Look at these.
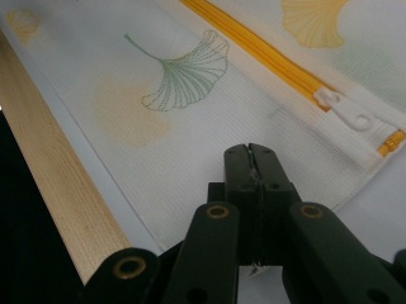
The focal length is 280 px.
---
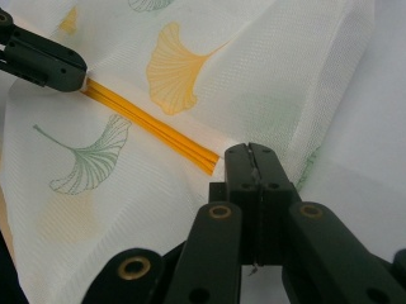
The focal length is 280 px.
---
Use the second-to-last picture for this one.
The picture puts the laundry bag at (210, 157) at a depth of 121 mm.
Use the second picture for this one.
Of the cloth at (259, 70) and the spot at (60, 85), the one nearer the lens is the cloth at (259, 70).
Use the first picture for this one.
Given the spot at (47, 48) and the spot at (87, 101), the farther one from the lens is the spot at (47, 48).
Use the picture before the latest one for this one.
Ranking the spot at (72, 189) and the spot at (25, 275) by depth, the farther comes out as the spot at (25, 275).
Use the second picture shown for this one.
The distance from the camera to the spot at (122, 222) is 119 mm.
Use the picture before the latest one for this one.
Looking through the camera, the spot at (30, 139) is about 186 mm away.
